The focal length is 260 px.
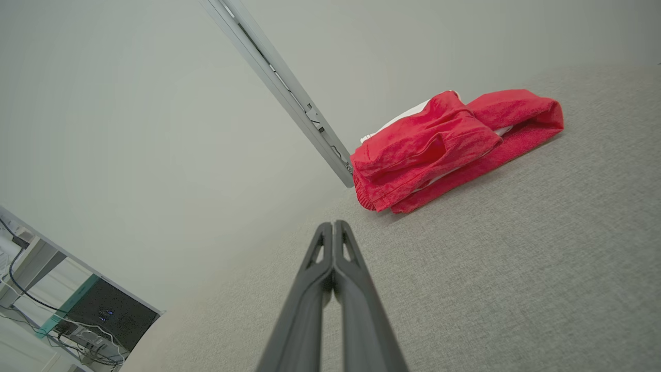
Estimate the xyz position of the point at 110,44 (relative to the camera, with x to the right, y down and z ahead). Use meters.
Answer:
(-0.515, -0.332, 0.575)

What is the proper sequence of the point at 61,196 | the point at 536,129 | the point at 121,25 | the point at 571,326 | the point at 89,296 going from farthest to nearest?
1. the point at 89,296
2. the point at 61,196
3. the point at 121,25
4. the point at 536,129
5. the point at 571,326

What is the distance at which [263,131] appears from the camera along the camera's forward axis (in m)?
0.693

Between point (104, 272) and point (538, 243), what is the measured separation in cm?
119.5

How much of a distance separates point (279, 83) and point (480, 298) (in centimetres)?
61.4

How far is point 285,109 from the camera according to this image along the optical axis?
0.668 meters

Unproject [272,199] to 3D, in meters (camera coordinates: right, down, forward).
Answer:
(-0.172, 0.045, 0.783)

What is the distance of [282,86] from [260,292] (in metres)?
0.486

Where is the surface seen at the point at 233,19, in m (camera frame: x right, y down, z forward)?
(-0.216, -0.376, 0.568)

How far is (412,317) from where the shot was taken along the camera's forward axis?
0.197 metres

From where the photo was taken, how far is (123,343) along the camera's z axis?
1.238m

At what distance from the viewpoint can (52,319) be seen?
109.1 cm

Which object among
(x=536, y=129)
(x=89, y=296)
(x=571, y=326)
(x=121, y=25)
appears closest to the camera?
(x=571, y=326)

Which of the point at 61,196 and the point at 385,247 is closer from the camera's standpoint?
the point at 385,247

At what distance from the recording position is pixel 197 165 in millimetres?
728

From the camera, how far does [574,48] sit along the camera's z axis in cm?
58.4

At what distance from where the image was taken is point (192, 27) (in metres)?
0.577

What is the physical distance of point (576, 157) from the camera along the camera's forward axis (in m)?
0.211

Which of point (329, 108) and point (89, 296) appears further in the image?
point (89, 296)

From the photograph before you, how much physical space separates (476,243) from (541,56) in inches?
26.14

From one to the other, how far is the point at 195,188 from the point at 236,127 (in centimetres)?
23.5

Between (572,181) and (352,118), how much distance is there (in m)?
0.533
